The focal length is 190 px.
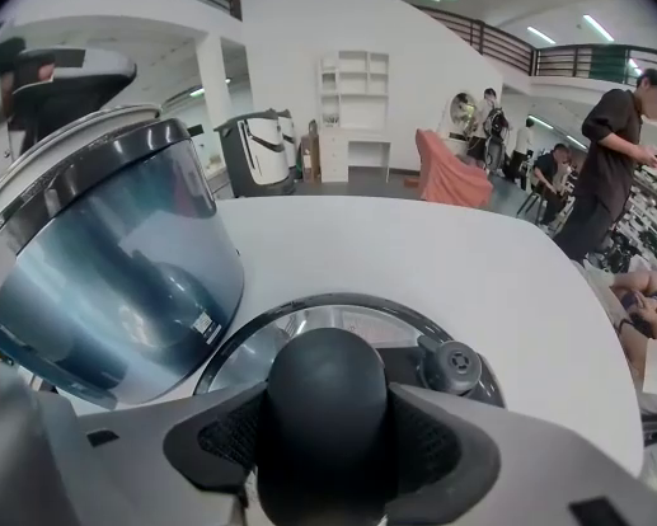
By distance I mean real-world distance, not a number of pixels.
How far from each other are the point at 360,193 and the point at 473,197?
1.442 meters

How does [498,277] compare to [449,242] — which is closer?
[498,277]

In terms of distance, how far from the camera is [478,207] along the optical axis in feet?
4.374

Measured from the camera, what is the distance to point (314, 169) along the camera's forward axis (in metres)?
2.894

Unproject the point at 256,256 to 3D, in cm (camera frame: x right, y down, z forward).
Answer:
(-11.5, -1.3, 29.7)

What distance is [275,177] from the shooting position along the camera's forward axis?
2.251m

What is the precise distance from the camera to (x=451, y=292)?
0.718 ft

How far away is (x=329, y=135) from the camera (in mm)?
2445

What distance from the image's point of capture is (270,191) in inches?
90.49

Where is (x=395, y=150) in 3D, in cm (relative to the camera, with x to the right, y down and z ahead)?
(109.2, -188.2, 291.6)

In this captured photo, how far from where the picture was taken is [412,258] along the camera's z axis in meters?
0.271

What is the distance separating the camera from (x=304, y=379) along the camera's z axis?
0.071 metres

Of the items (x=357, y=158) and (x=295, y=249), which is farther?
(x=357, y=158)

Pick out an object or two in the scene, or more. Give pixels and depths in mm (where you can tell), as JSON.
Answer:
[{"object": "small grey valve", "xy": [455, 366]}, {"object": "pot", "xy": [120, 262]}, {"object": "lid", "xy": [250, 350]}, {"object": "round black knob", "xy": [327, 388], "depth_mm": 69}]

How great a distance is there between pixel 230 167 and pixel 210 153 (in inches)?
184.46

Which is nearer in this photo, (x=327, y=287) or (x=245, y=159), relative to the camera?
(x=327, y=287)

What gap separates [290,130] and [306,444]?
10.936ft

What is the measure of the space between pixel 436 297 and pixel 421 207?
248mm
